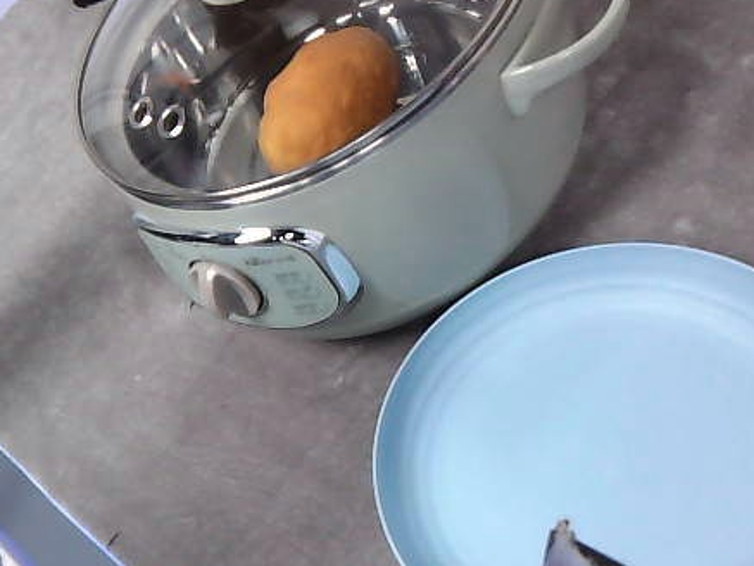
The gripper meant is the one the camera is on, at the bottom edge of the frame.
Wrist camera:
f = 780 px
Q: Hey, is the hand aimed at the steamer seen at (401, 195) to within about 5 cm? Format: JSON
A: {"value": false}
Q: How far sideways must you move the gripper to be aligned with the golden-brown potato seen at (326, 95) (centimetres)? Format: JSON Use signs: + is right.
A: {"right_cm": 2.6}
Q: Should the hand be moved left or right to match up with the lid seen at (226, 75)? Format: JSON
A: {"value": "left"}
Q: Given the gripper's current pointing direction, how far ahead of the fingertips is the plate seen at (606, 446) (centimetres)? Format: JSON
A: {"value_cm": 20.5}
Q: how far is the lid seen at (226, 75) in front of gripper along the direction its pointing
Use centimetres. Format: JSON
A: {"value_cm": 38.7}
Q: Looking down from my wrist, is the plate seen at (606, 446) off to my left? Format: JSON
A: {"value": false}
